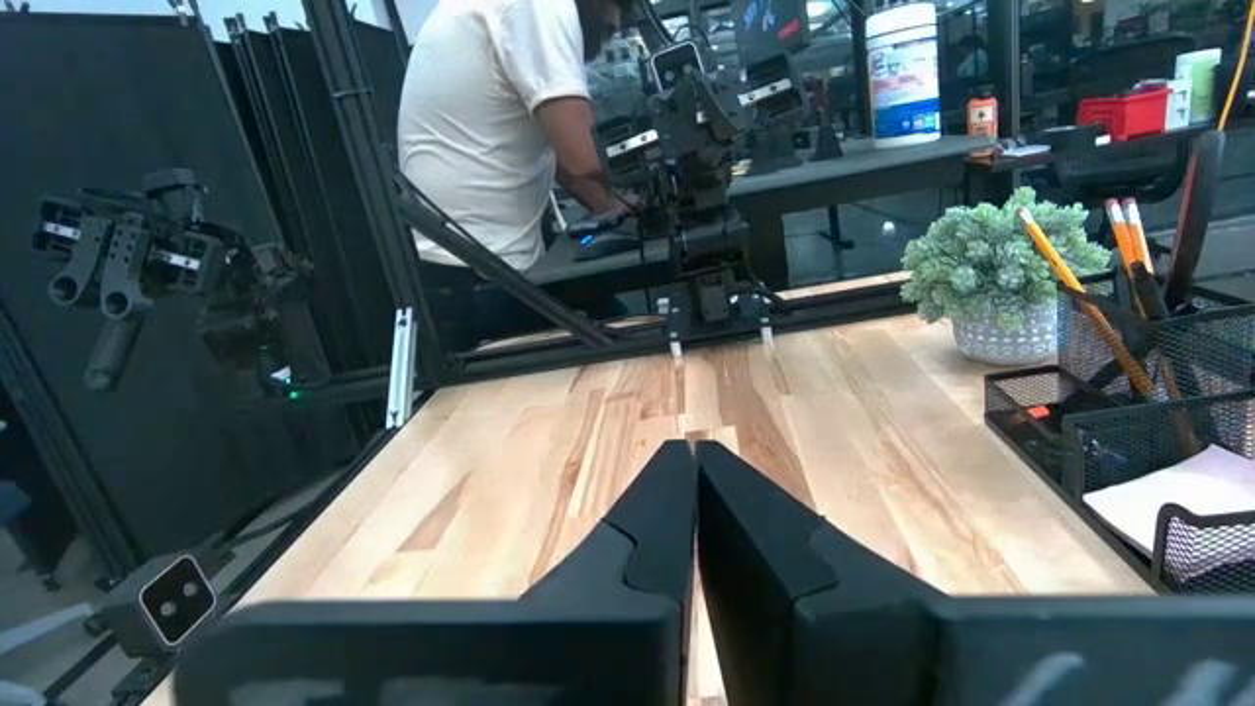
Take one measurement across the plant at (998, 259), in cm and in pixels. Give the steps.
Physical size ≈ 10.0 cm
Edge pixels: (960, 208), (1033, 305)
Size in pixels = √((1033 − 960)² + (305 − 208)²) = 121 px
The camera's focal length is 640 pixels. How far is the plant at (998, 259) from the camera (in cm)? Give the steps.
Distance = focal length × physical size ÷ size in pixels = 640 × 10.0 ÷ 121 = 52.9 cm
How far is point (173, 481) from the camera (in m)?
1.990
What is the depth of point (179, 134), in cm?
209.5
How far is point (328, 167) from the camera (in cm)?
256.1
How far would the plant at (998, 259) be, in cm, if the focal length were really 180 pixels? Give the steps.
Distance = focal length × physical size ÷ size in pixels = 180 × 10.0 ÷ 121 = 14.9 cm
